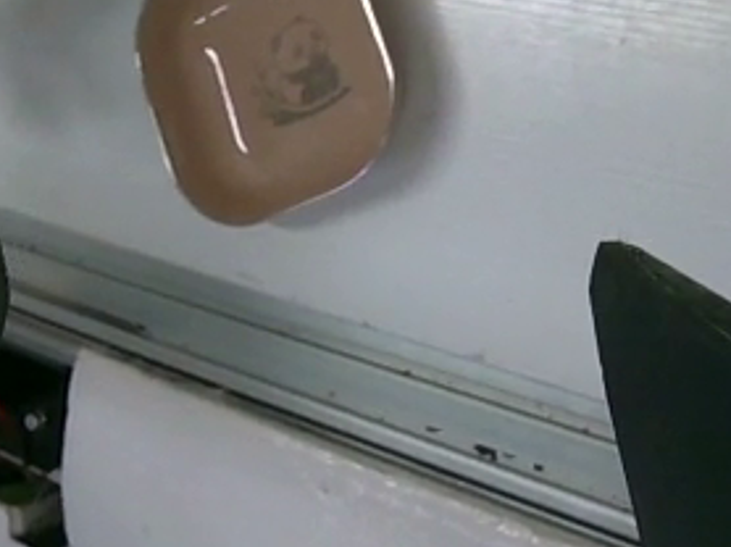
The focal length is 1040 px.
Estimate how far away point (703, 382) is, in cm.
10.5
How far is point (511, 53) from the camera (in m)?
0.470
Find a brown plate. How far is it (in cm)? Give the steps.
Pixel: (266, 69)
Opposite edges: (150, 105), (376, 26)
Span in the image = √((376 - 150)² + (105 - 26)²) = 239 px
Real span ≈ 12.8 cm
Distance = focal length · real span / span in the image = 1040 · 12.8 / 239 = 55.7 cm
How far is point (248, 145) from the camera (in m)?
0.546
